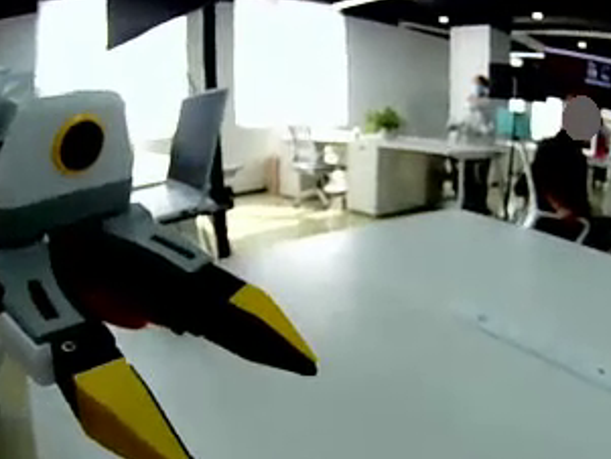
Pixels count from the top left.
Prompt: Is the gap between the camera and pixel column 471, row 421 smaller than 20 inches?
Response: yes

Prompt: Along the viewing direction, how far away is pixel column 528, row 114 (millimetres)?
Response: 3722 millimetres, roughly.

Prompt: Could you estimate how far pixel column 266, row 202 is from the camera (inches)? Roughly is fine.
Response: 196 inches from the camera.

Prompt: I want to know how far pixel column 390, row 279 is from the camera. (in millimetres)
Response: 749 millimetres or so.

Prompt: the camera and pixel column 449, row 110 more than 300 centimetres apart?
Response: yes

